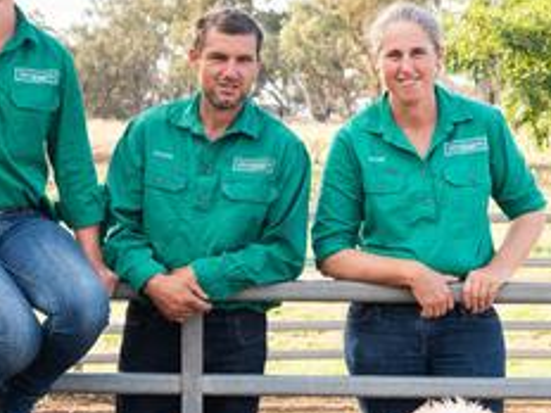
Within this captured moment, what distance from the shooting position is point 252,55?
466 centimetres

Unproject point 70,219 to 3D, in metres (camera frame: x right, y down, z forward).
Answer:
(-0.64, 0.04, 4.62)

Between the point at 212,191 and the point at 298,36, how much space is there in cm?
5494

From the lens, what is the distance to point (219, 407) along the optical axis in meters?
4.91

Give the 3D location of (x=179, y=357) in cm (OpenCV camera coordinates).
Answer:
(-31, 49, 480)

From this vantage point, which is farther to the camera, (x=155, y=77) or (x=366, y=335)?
(x=155, y=77)

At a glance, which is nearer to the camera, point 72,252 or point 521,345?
point 72,252

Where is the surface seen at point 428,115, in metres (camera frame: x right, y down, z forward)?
(0.48, -0.29, 4.85)

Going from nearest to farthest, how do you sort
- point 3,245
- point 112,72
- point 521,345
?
1. point 3,245
2. point 521,345
3. point 112,72

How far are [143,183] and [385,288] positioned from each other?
2.71ft

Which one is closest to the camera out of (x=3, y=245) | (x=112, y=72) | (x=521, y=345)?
(x=3, y=245)

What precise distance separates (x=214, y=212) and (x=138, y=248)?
26cm

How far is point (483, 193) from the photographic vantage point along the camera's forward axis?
4835 mm

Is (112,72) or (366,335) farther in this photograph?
(112,72)

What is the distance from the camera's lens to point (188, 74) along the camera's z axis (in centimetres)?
5910

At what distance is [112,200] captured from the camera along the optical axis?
477cm

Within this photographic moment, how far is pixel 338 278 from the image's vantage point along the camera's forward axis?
4826 mm

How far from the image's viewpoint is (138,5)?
201ft

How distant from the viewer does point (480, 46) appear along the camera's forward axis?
48.6ft

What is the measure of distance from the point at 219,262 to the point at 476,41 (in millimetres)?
10837

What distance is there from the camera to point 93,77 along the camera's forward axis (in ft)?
203

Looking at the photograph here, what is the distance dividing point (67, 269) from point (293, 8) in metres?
56.3

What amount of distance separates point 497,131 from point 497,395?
35.1 inches
